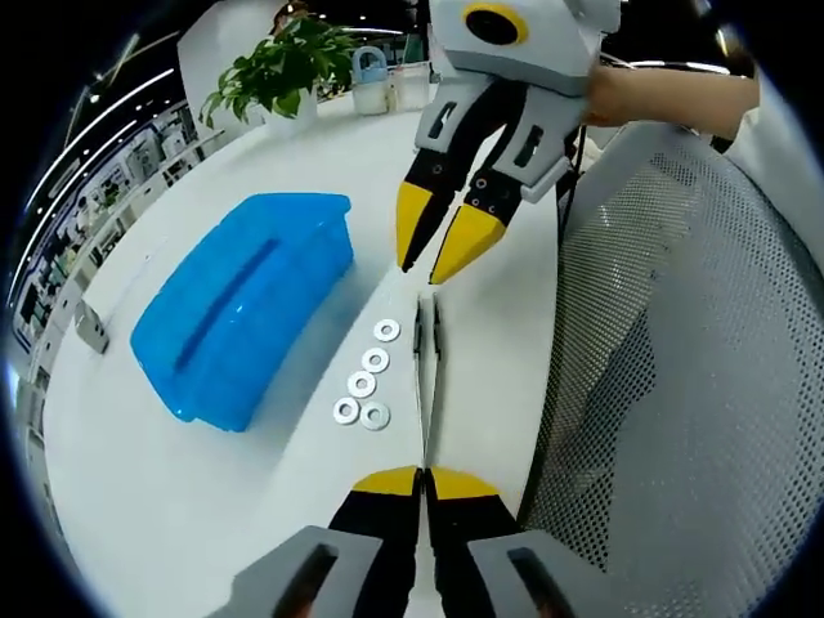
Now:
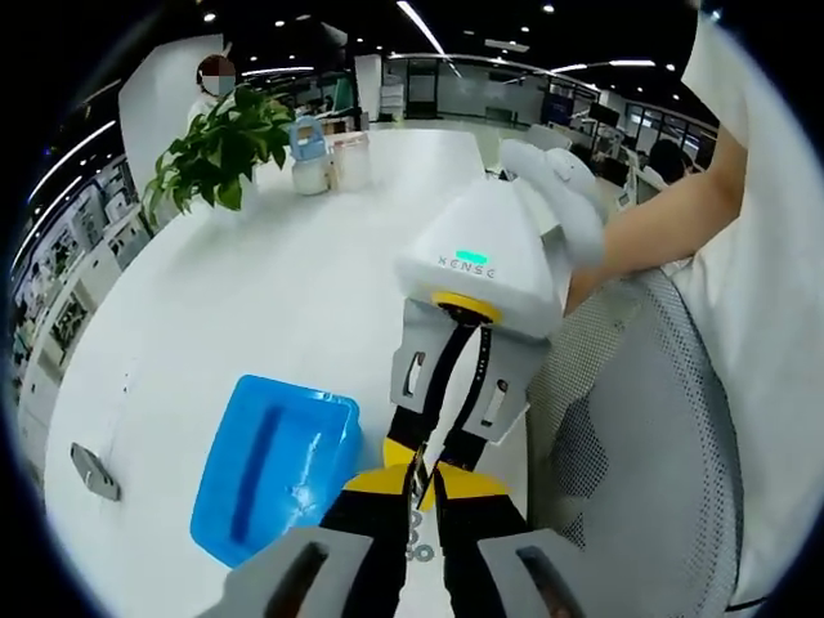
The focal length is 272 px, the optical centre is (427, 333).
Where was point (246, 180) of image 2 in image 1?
[306, 93]
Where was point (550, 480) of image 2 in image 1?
[587, 379]
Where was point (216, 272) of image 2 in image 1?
[264, 164]
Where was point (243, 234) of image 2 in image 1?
[298, 143]
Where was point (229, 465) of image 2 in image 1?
[202, 274]
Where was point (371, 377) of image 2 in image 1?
[385, 221]
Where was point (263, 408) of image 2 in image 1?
[261, 233]
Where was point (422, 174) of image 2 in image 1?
hidden
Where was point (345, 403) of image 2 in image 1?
[339, 198]
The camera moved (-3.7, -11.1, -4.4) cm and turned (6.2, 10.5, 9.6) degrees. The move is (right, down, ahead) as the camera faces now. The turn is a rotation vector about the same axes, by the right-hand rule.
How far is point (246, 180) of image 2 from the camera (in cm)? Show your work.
In image 1: (306, 93)
Lens distortion: too large to triangulate
Estimated depth ~ 41.1 cm
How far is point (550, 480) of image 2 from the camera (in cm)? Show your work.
In image 1: (587, 379)
Lens distortion: too large to triangulate
Estimated depth ~ 21.9 cm
